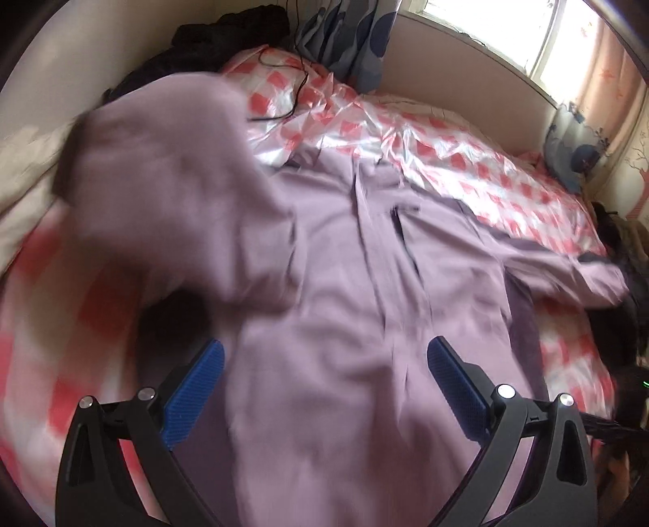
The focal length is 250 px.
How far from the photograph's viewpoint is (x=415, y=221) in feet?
1.17

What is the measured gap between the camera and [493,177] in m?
0.69

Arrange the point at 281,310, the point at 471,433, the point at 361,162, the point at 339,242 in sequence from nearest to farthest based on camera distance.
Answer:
the point at 471,433
the point at 281,310
the point at 339,242
the point at 361,162

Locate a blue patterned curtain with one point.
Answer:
(348, 36)

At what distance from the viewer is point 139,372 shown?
17.7 centimetres

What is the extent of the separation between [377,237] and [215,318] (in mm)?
222

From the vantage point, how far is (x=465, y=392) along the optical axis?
2.72 inches

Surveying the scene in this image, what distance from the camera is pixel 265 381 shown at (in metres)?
0.21

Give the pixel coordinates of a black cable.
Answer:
(293,109)

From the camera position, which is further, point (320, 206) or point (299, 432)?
point (320, 206)

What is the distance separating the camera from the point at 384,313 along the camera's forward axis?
276 millimetres

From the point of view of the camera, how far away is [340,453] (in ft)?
0.59

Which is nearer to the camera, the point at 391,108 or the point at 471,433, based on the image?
the point at 471,433

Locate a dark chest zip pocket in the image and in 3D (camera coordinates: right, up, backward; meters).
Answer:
(398,221), at (0.108, 0.069, -0.346)

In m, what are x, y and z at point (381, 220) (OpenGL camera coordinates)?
(0.082, 0.069, -0.341)

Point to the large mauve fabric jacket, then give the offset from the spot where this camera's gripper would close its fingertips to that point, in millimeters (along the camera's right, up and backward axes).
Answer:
(365,283), offset (50, 19, -163)

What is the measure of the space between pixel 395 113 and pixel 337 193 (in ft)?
1.98

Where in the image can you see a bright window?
[506,28]

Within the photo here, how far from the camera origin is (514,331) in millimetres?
295

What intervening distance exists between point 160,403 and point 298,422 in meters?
0.16

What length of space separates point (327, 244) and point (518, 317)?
0.33 m

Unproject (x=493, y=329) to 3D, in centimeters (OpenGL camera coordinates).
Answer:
(24.0, -8.4, -29.0)
